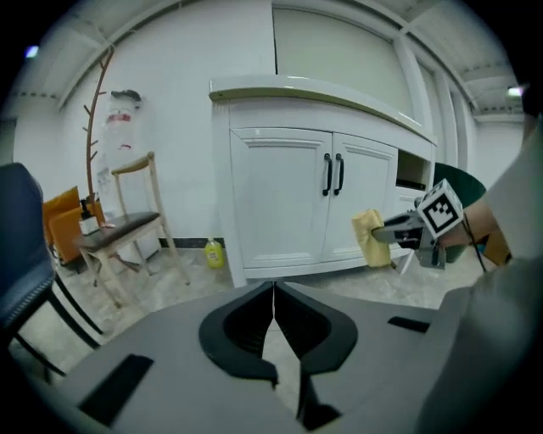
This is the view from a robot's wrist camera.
small yellow bottle visible	Yep
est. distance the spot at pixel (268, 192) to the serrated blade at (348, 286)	Not in frame
cloth position in the image	(371, 238)
